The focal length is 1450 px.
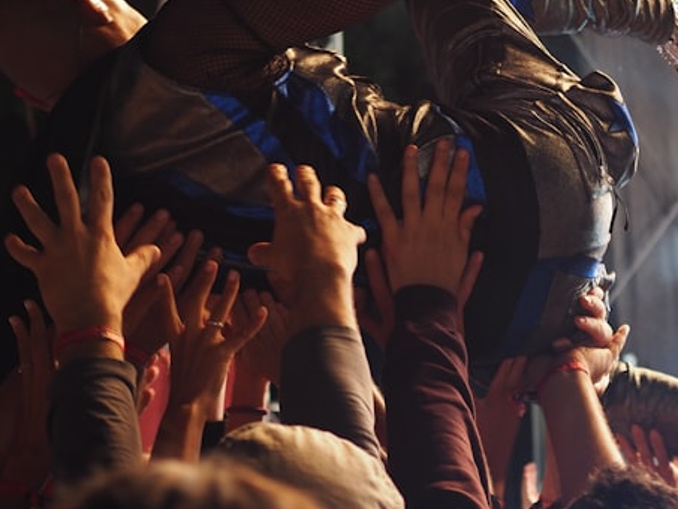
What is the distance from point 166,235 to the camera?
1996mm

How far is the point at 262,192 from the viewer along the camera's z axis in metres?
2.06

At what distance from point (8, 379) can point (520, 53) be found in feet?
2.92

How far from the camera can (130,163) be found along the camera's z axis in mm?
2014

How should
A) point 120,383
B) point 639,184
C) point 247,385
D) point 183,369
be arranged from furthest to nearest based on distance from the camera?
1. point 639,184
2. point 247,385
3. point 183,369
4. point 120,383

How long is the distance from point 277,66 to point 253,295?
13.9 inches

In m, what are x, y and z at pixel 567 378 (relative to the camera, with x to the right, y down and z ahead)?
(0.33, 0.18, 2.09)

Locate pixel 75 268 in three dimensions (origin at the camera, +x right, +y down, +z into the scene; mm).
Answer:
(-292, 15, 1646)

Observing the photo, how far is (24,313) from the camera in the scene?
2246mm

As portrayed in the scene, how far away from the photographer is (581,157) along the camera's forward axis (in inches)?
80.6

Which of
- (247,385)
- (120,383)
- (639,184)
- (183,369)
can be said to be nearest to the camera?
(120,383)

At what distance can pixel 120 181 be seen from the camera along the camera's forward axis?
2.04 metres

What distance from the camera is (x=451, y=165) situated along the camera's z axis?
6.35ft

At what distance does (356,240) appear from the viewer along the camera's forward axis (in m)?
1.72

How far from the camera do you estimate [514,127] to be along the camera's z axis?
2.00 metres

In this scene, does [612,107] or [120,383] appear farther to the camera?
[612,107]

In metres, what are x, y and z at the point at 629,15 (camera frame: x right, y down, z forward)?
(0.46, -0.38, 2.28)

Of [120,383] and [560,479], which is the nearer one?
[120,383]

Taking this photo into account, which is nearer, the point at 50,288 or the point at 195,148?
the point at 50,288

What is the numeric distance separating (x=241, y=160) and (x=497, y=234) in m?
0.37

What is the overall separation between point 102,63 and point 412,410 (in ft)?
2.28

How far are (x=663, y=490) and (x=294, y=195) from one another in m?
0.56

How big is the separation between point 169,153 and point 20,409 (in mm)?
409
